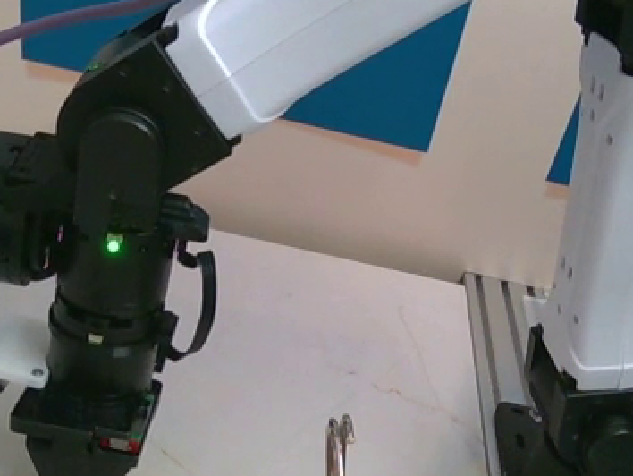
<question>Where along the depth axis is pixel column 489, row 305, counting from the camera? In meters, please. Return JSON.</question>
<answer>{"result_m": 0.722}</answer>
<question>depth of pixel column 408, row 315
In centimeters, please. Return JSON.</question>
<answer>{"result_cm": 67.9}</answer>
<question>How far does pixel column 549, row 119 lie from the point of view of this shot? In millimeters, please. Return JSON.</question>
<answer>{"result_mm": 680}</answer>
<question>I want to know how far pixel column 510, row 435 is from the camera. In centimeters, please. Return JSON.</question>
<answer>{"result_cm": 54.7}</answer>
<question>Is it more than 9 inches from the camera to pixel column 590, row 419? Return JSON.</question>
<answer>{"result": true}</answer>
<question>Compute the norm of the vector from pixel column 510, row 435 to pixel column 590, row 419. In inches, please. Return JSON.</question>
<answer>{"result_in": 5.8}</answer>
